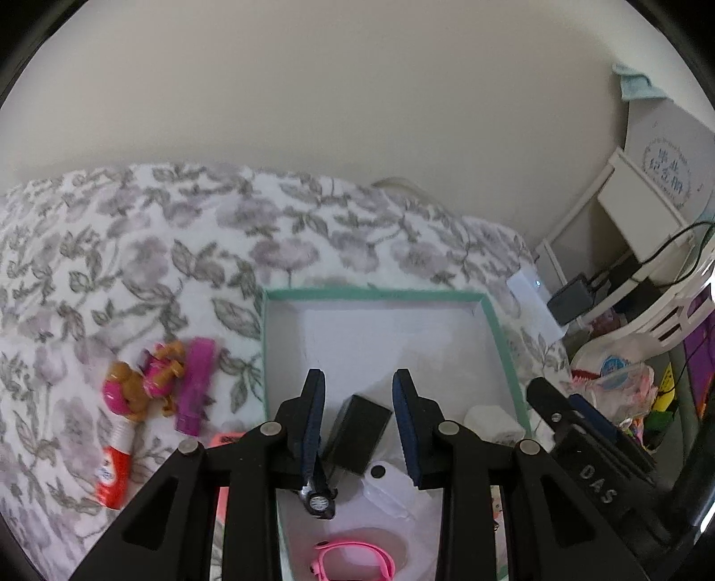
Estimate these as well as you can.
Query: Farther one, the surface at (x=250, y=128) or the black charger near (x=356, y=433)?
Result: the surface at (x=250, y=128)
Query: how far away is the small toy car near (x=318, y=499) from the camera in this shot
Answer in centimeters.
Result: 14.0 centimeters
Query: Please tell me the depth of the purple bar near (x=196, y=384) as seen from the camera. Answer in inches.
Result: 7.1 inches
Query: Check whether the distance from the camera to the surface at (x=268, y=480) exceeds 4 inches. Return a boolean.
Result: false
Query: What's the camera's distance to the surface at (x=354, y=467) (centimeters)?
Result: 15.3 centimeters
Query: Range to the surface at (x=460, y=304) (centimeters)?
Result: 28.8 centimeters
